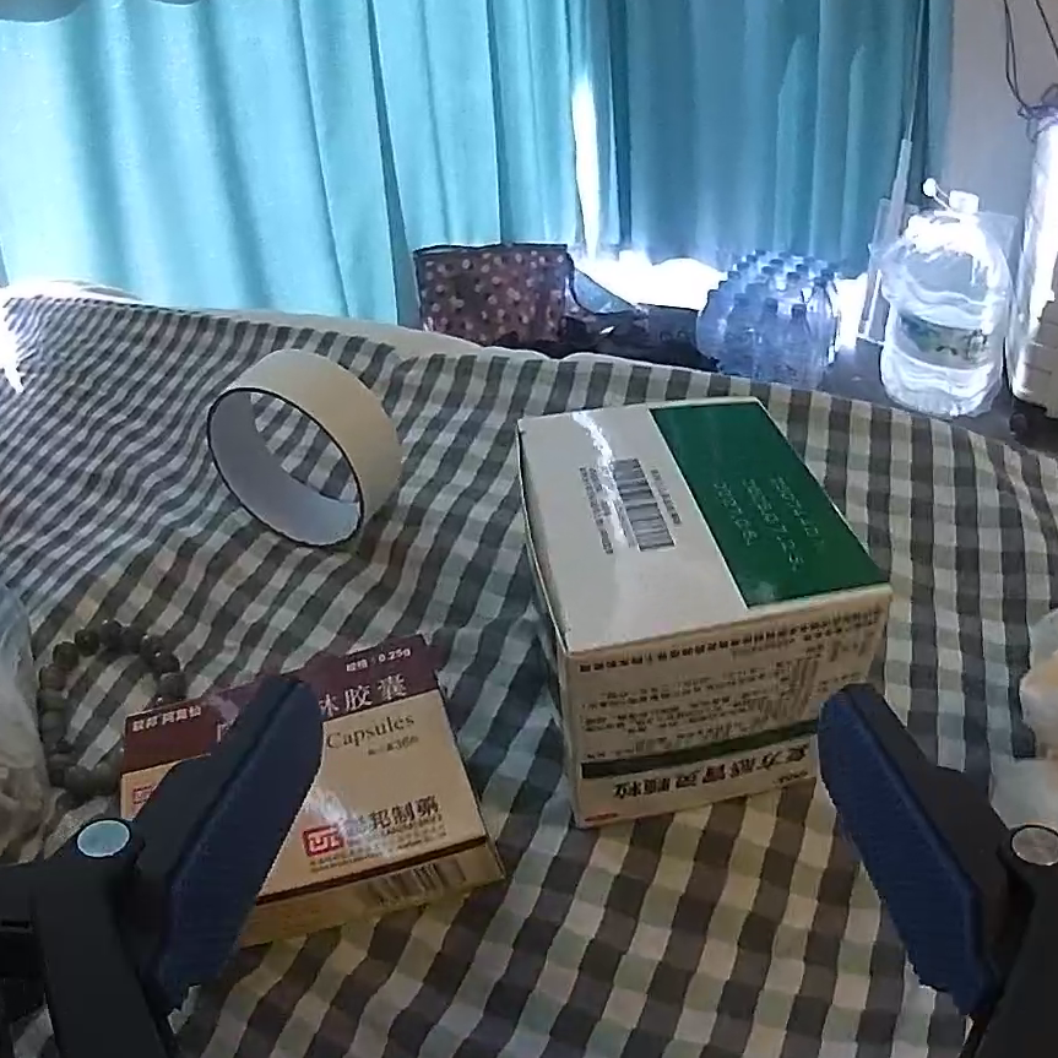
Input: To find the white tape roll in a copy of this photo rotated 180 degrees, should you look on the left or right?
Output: right
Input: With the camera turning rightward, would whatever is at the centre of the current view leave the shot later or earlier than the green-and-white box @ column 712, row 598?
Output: earlier
